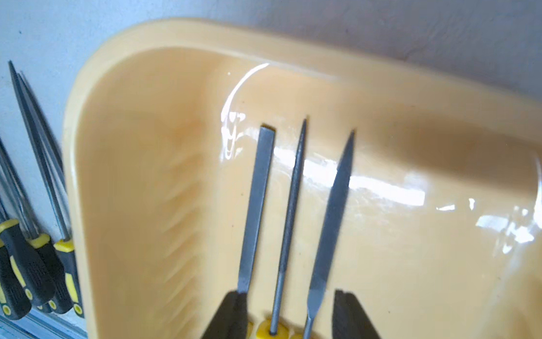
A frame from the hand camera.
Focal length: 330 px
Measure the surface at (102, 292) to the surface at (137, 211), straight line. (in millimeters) about 30 millimeters
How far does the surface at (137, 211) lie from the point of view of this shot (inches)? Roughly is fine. about 5 inches
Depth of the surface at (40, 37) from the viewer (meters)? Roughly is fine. about 0.18 meters
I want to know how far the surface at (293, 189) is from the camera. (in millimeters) about 148 millimeters
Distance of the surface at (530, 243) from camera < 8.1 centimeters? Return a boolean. false
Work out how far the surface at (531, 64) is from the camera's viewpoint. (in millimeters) about 98 millimeters
